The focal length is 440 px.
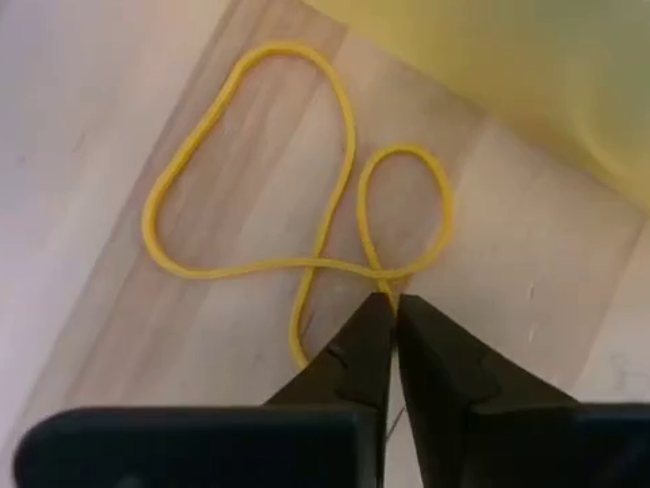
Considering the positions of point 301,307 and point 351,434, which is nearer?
point 351,434

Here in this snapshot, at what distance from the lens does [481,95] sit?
3.33 inches

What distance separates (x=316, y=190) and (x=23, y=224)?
0.195ft

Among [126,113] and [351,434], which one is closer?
[351,434]

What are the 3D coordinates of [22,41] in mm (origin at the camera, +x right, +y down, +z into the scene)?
(-62, -42, 95)

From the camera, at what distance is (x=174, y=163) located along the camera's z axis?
0.089m

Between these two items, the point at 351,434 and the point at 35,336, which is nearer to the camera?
the point at 351,434

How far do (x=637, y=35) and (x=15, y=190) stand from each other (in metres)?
0.126

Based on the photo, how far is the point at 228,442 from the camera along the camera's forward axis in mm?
35

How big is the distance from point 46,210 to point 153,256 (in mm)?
24

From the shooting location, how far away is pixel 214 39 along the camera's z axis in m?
0.090

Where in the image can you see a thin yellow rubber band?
(295,178)

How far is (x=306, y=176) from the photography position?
8.8 centimetres

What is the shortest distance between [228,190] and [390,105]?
1.43 inches

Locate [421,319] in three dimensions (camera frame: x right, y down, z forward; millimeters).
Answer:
(17, 13, 75)

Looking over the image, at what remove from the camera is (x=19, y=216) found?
9.3 cm

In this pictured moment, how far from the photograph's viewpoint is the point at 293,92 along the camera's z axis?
0.089 meters

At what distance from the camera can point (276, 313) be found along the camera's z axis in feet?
0.283
